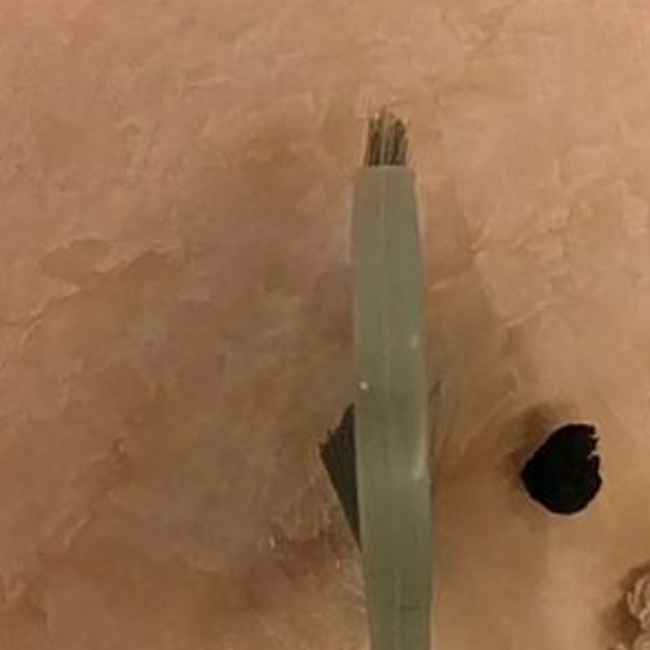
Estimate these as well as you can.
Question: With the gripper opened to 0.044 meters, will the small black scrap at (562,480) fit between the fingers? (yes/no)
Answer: Yes

